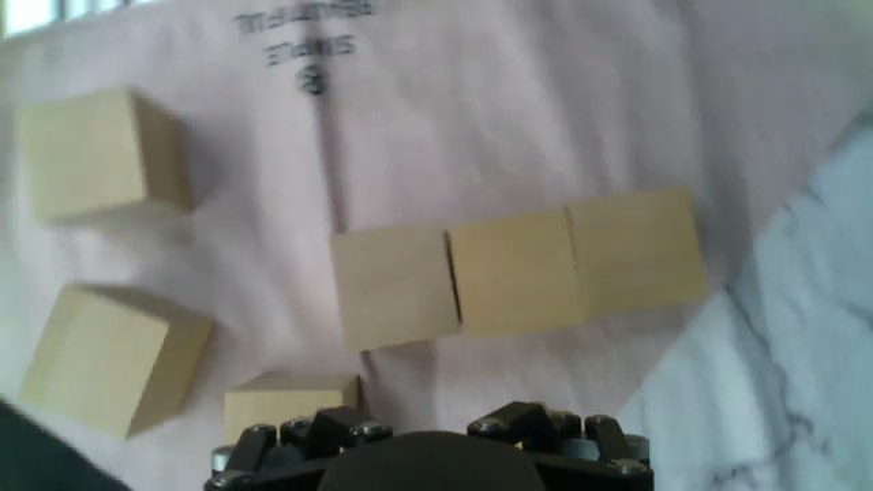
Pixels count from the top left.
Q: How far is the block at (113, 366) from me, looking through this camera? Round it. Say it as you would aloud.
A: twelve inches
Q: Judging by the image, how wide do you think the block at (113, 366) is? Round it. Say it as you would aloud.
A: three inches
